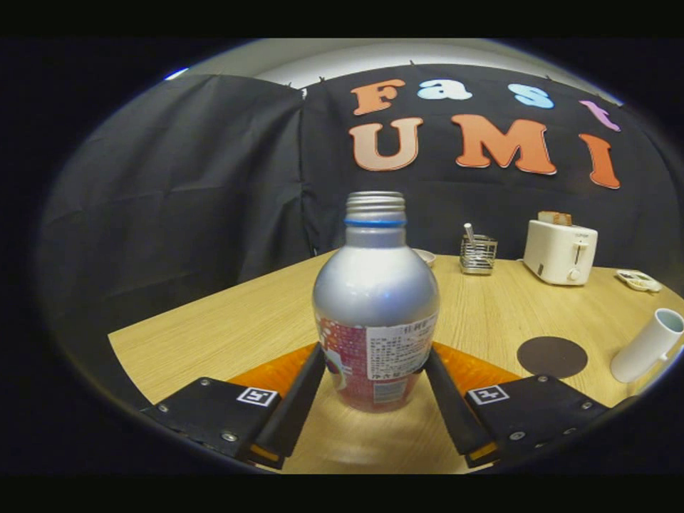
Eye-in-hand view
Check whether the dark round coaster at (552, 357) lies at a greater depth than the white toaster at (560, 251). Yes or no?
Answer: no
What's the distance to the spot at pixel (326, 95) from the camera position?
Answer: It's 83.7 cm away.
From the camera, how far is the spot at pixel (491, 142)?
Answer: Close to 58.3 cm.
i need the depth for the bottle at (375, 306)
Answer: It's roughly 10.0 cm from the lens.
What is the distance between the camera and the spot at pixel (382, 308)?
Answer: 10.0 cm, roughly.
